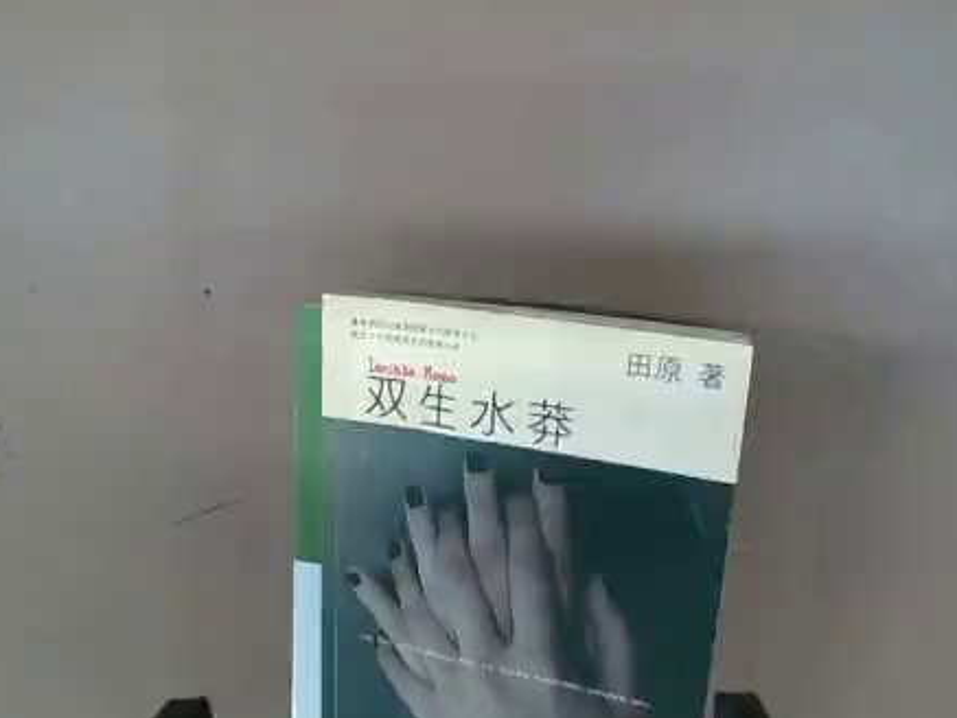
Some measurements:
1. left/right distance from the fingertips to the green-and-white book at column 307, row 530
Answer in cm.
Left: 8.4 centimeters
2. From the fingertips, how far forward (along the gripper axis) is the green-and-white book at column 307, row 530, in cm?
21.1 centimeters
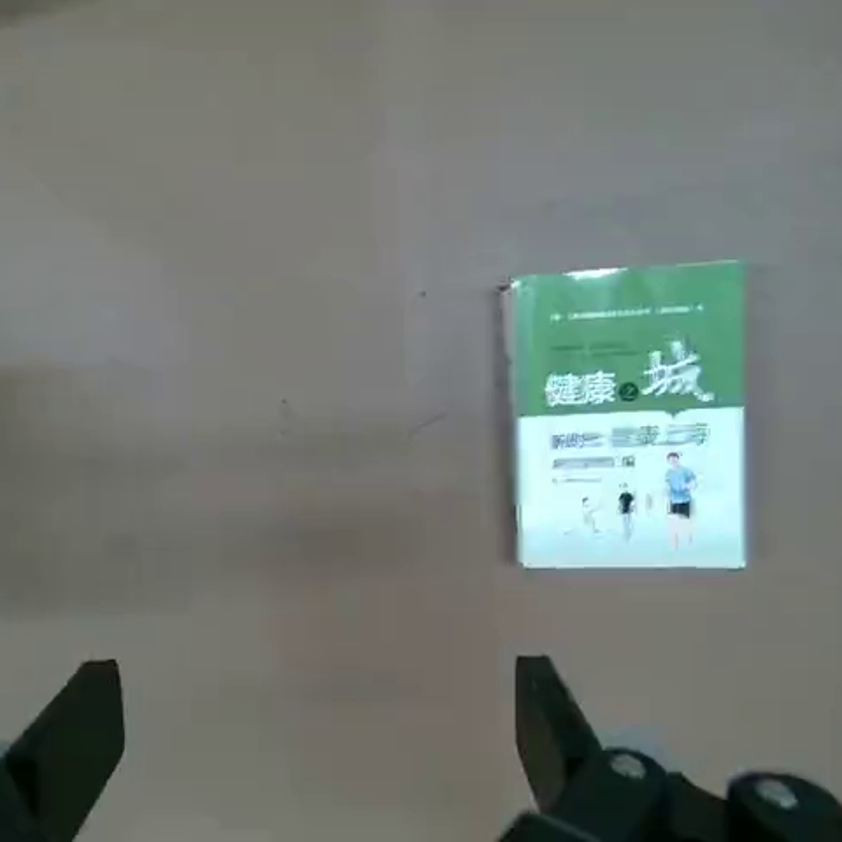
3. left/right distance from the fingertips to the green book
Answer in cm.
Right: 21.7 centimeters
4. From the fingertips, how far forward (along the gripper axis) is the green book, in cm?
38.4 centimeters
